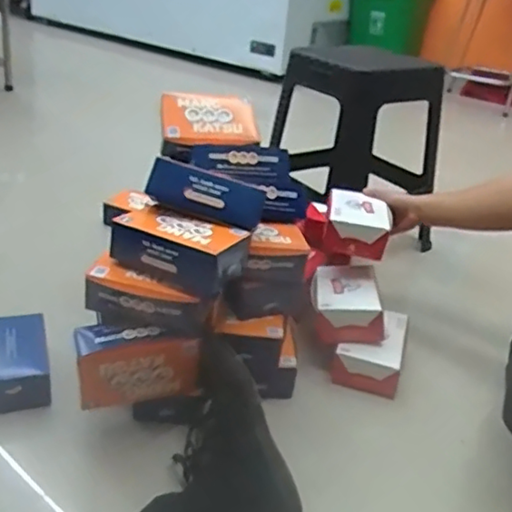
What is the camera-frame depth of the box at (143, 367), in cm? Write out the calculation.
Edges: (76, 367), (198, 367)
True span parallel to the image plane ≈ 18.1 cm
Span in pixels = 198 - 76 = 122 px
Focal length ≈ 610 px
Depth = focal length × true span / span in pixels = 610 × 18.1 / 122 = 90.5 cm
